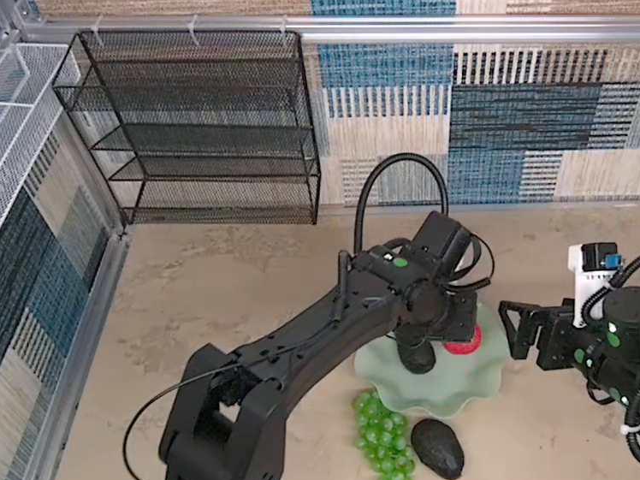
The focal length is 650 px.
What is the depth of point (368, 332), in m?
0.639
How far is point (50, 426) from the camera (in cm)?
101.6
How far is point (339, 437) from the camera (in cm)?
94.4
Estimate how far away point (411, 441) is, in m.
0.905
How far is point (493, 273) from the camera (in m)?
0.771
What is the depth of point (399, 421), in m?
0.922
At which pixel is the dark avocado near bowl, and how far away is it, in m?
(435, 442), 0.885 m
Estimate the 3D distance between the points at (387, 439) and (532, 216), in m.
0.554
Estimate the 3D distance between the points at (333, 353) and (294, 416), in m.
0.412
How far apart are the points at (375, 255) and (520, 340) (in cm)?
18.7
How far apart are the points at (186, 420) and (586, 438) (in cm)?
60.9
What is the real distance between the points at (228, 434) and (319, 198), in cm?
69.1
